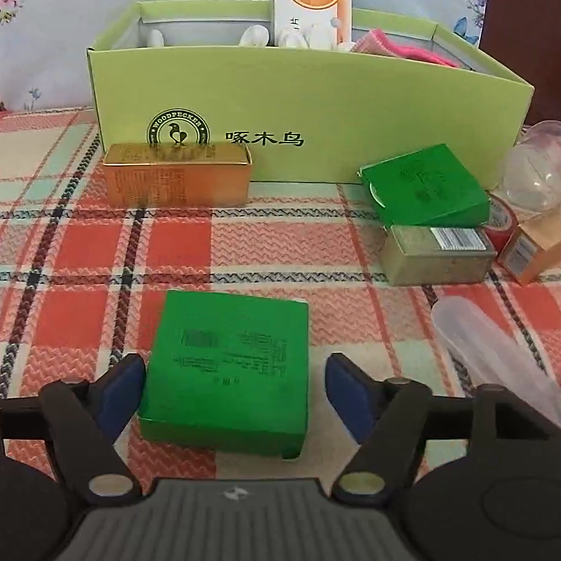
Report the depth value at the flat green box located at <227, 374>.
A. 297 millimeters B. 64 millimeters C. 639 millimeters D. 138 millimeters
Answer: D. 138 millimeters
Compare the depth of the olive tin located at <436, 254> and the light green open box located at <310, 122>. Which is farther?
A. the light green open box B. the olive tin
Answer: A. the light green open box
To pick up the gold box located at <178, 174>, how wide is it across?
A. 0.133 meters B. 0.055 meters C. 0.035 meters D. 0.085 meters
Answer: C. 0.035 meters
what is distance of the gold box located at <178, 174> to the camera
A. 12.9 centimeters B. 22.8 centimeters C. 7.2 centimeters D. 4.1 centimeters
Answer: B. 22.8 centimeters
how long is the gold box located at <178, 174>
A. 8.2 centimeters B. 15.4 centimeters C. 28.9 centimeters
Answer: A. 8.2 centimeters
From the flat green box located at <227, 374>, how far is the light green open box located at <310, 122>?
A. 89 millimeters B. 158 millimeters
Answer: B. 158 millimeters
